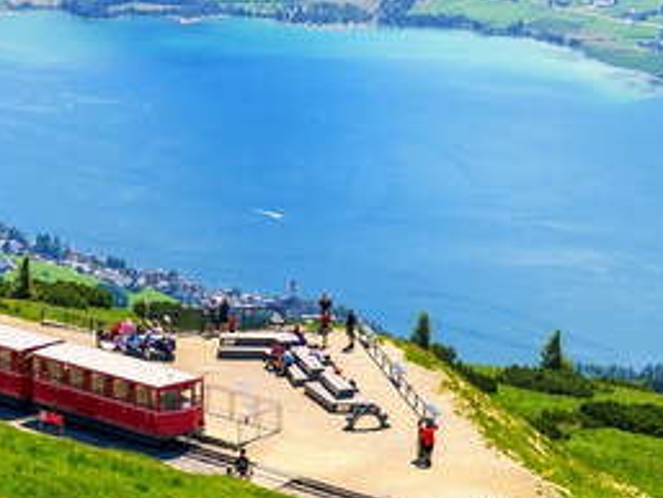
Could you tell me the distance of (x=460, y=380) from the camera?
6551cm

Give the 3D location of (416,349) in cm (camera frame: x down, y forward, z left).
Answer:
(349, 6862, -293)

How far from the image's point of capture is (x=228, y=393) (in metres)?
59.4

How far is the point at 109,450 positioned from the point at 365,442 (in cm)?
860

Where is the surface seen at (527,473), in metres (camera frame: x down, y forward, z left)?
(6.29, 55.82, -5.46)

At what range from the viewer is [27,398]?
184 feet

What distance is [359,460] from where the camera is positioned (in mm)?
54797

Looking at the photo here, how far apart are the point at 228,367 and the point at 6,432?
15.6 meters

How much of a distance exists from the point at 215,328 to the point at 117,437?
15179mm

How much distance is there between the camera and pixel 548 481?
56.1 meters

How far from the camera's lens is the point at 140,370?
180 feet

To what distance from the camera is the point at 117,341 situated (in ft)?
209

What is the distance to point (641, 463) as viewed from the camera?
6669 centimetres

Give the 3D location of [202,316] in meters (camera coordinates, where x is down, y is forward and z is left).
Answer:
(2.41, 69.85, 4.61)

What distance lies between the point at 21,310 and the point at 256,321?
344 inches

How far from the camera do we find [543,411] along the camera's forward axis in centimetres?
7555
